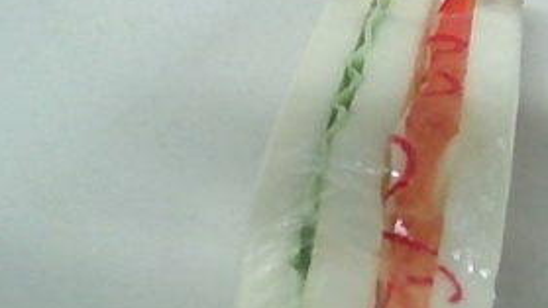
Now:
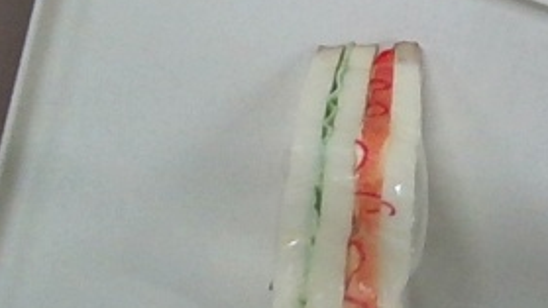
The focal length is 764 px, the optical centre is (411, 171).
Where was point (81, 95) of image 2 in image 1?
out of view
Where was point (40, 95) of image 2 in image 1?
out of view
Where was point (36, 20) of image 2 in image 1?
out of view
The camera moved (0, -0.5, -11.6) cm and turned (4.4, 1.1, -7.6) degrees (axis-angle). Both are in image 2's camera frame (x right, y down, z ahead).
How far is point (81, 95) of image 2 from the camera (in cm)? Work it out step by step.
In image 1: out of view, so can't triangulate
Estimated depth ≈ 34.1 cm
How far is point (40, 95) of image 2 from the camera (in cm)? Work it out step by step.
In image 1: out of view, so can't triangulate
Estimated depth ≈ 34.1 cm
